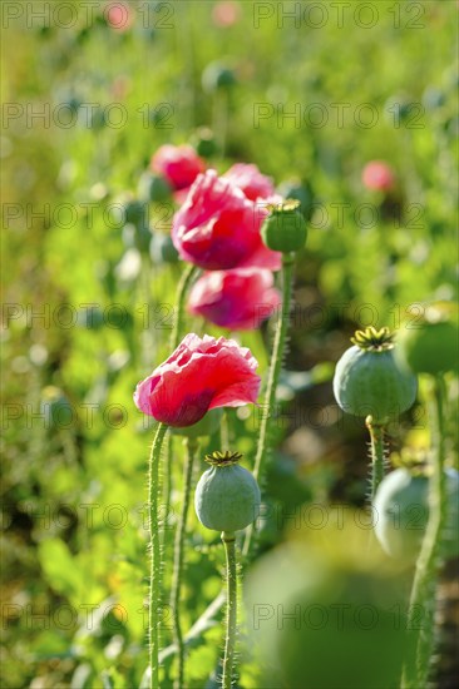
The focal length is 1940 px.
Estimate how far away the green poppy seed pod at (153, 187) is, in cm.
160.9
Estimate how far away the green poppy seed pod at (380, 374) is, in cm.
95.8
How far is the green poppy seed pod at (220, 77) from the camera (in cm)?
259.8
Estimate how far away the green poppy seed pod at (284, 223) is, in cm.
107.6
